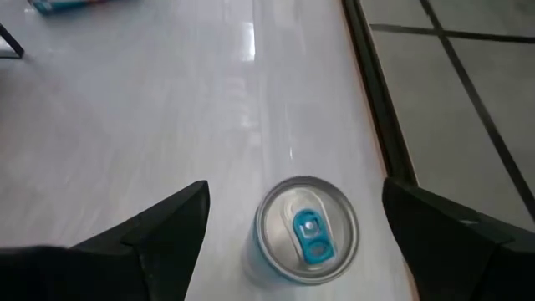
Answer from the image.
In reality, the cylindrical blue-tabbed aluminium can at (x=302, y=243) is 5 cm wide.
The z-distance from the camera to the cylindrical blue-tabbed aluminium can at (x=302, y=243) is 13 cm.
